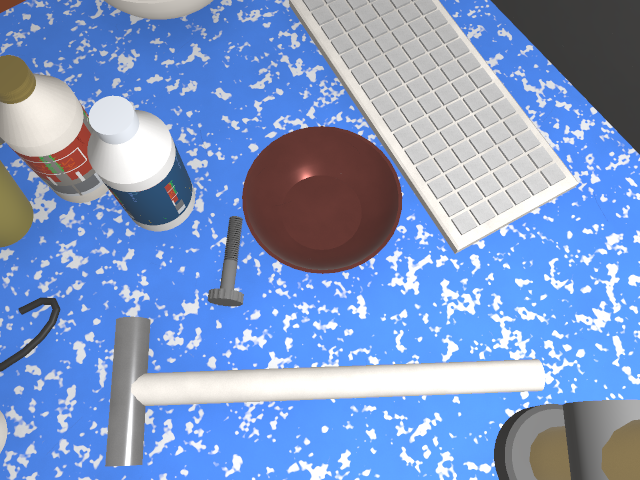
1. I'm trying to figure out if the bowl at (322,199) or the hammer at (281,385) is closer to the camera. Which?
The hammer
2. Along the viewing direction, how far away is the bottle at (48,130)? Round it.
17 inches
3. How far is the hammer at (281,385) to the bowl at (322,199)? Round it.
7 inches
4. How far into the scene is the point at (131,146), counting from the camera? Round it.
16 inches
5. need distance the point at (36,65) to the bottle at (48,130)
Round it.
7 inches
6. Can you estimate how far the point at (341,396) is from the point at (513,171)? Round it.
10 inches
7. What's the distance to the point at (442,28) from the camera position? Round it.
23 inches
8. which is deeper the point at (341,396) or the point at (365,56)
The point at (365,56)
